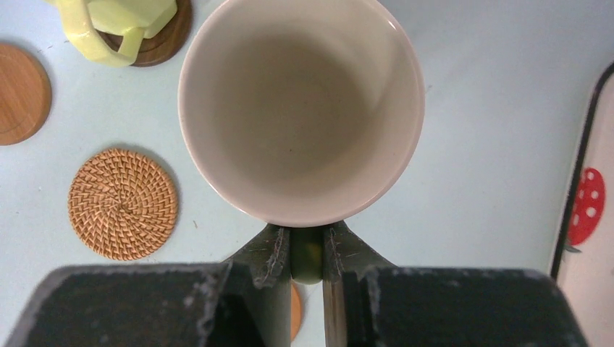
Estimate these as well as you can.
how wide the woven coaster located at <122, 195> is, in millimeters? 100 mm
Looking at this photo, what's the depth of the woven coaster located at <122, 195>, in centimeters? 27.2 cm
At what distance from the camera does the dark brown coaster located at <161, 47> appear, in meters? 0.266 m
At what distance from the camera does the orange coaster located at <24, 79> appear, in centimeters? 27.1 cm
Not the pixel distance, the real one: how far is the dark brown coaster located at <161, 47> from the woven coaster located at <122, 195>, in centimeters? 13.4 cm
